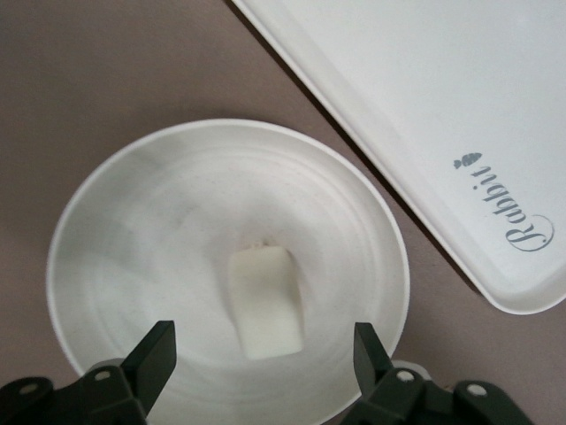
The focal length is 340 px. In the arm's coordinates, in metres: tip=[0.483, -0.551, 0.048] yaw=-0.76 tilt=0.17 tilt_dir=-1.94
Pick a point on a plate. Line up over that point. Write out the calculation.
Plate: at (150, 230)
Where the gripper would land: (264, 321)
Gap right in the picture ≈ -0.065 m
Gap up in the picture ≈ 0.045 m
Picture right, in the arm's axes = (cos(yaw), sin(yaw)) = (cos(-0.76), sin(-0.76)) = (0.725, -0.689)
Picture up, in the arm's axes = (-sin(yaw), cos(yaw)) = (0.689, 0.725)
Move = gap right × picture right + gap up × picture up = -0.065 × (0.725, -0.689) + 0.045 × (0.689, 0.725) = (-0.016, 0.077) m
Target = tip + move = (0.483, -0.551) + (-0.016, 0.077) = (0.467, -0.474) m
Length of the move = √((-0.016)² + 0.077²) = 0.079 m
Lined up already (within 0.02 m)? 0.079 ≥ 0.02, so no
